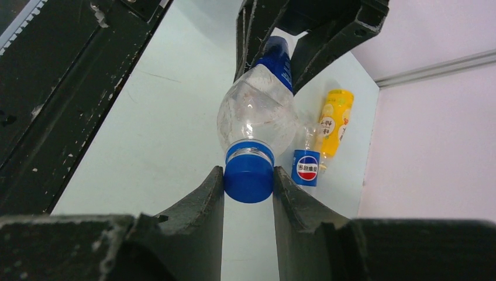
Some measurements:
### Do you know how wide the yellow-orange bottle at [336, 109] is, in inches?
2.3 inches.

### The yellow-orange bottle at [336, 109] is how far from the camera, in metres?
0.612 metres.

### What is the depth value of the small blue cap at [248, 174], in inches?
5.1 inches.

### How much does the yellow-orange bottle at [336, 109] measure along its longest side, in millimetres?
197 millimetres.

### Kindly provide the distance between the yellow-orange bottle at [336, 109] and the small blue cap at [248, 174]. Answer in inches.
21.0 inches.

